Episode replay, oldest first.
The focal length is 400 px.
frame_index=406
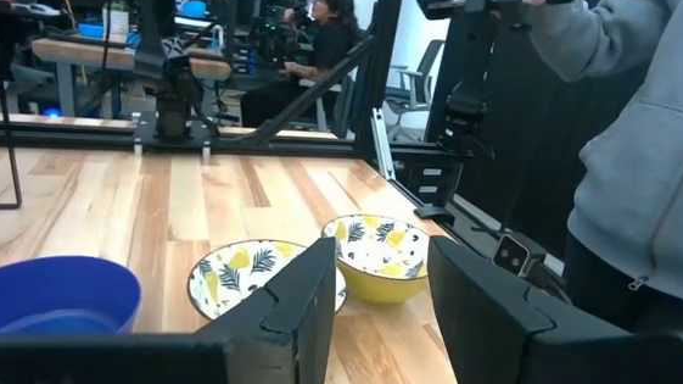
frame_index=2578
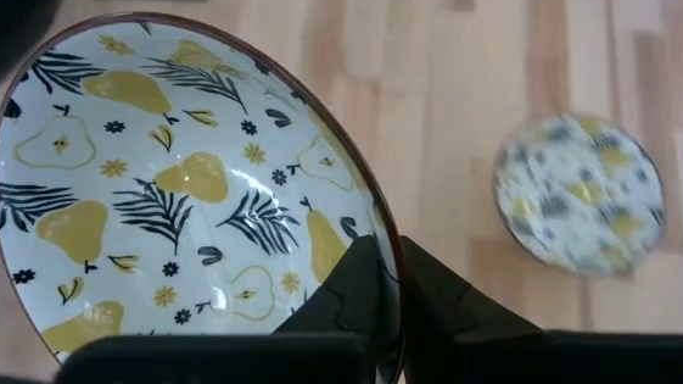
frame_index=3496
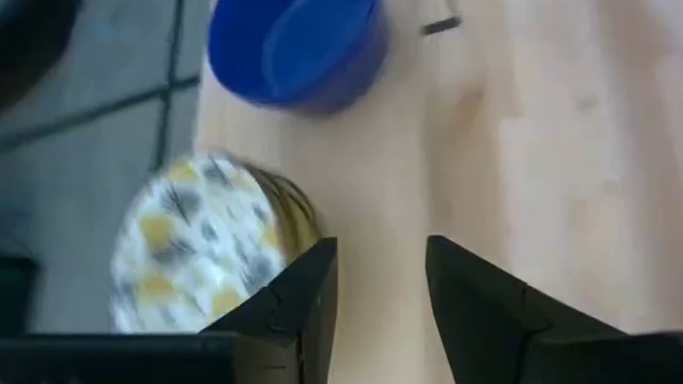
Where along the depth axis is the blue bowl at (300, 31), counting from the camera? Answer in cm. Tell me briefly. I'd say 26.9 centimeters.
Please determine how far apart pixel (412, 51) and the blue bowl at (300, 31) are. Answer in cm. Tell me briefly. It comes to 8.0 centimeters.
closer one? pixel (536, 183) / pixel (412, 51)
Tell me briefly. It looks like pixel (536, 183) is nearer.
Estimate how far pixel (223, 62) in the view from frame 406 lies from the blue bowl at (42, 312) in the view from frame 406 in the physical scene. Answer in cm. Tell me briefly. Around 187.6 centimeters, point to point.
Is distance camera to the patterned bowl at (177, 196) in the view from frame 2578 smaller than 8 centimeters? no
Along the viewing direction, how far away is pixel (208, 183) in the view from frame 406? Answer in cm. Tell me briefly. Maybe 60.1 centimeters.
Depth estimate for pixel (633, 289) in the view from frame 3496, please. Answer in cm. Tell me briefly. Approximately 17.3 centimeters.
